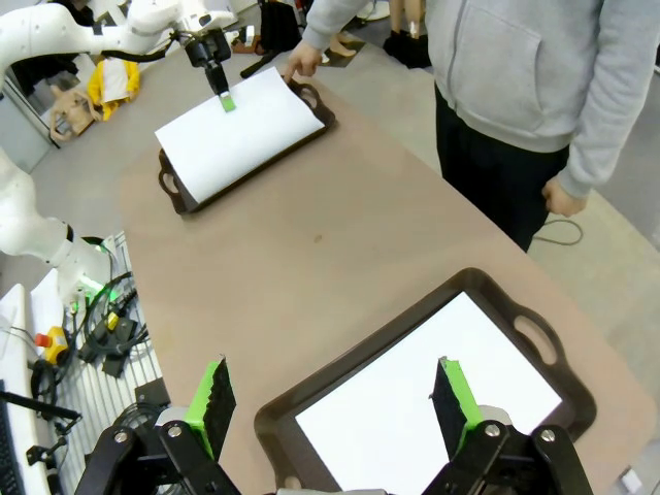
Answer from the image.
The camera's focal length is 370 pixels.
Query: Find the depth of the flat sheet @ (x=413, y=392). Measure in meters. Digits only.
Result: 0.467
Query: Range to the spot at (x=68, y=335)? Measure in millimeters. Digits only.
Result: 840
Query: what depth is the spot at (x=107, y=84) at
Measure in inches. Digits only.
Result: 118.9
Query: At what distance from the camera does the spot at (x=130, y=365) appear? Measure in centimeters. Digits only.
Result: 76.2
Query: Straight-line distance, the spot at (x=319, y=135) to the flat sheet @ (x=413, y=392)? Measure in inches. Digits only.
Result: 21.5
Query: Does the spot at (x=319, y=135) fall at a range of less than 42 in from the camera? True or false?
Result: True
